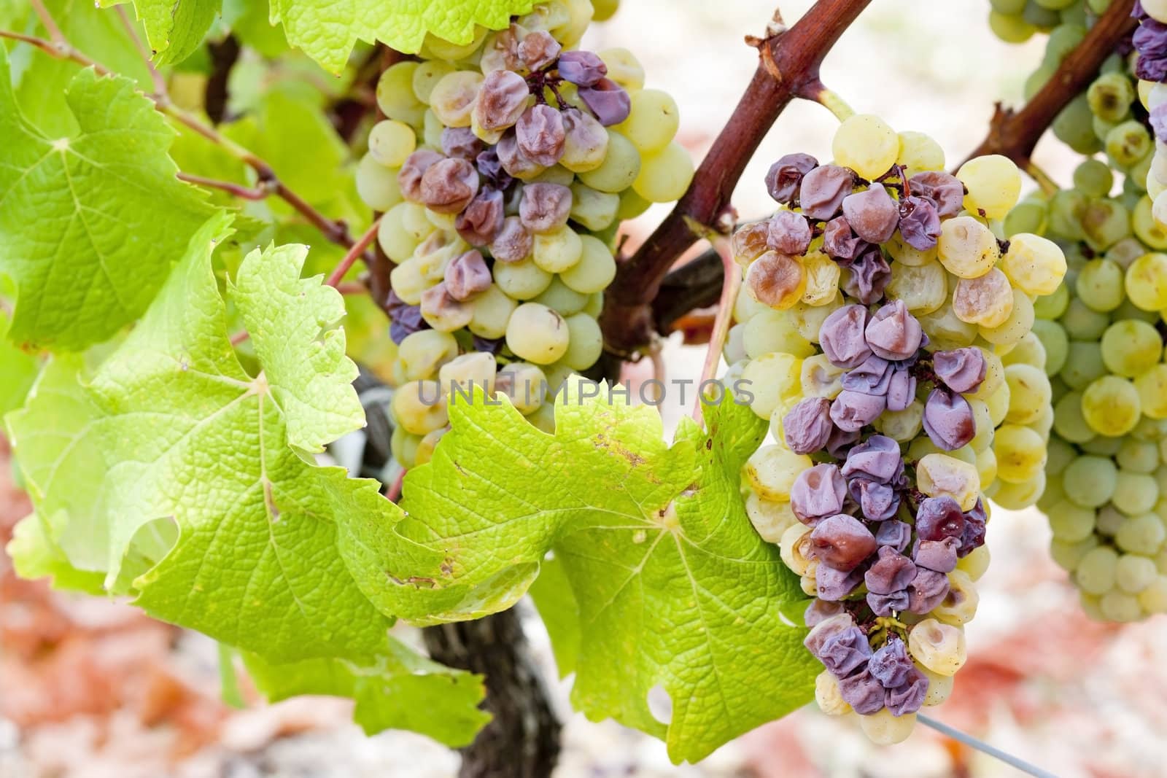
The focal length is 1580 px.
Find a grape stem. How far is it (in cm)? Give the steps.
Position in the image: (721, 315)
Endpoints: (698, 422), (729, 238)
Span in pixels = sqrt((729 - 698)**2 + (422 - 238)**2) = 187 px
Actual span ~ 5.1 cm
Depth = focal length * actual span / span in pixels = 1580 * 5.1 / 187 = 43.1 cm
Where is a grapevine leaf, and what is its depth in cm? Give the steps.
Position in the image: (612, 560)
Endpoints: (416, 469), (815, 661)
Span in pixels = sqrt((815 - 416)**2 + (661 - 469)**2) = 443 px
Actual span ~ 11.8 cm
Depth = focal length * actual span / span in pixels = 1580 * 11.8 / 443 = 42.1 cm
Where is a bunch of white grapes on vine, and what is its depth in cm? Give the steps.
Position in the image: (890, 400)
Endpoints: (885, 741), (890, 130)
Span in pixels = sqrt((890 - 885)**2 + (741 - 130)**2) = 611 px
Actual span ~ 15.0 cm
Depth = focal length * actual span / span in pixels = 1580 * 15.0 / 611 = 38.8 cm
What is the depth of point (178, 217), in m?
0.481
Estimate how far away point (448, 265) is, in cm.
43.7
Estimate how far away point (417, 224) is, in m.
0.446
